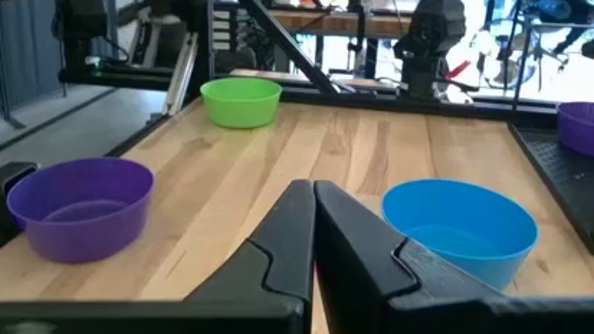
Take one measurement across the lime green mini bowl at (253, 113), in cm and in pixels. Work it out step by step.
Real span ≈ 10.5 cm
Edges: (204, 102), (278, 102)
Span in pixels = 278 - 204 = 74 px
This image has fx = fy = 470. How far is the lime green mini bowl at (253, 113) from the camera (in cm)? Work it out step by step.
Depth = focal length · real span / span in pixels = 470 · 10.5 / 74 = 66.7 cm
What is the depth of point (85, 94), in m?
3.60
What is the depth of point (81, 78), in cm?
86.8
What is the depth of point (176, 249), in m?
0.40
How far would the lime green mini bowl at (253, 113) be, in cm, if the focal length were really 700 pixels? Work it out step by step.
Depth = focal length · real span / span in pixels = 700 · 10.5 / 74 = 99.3 cm
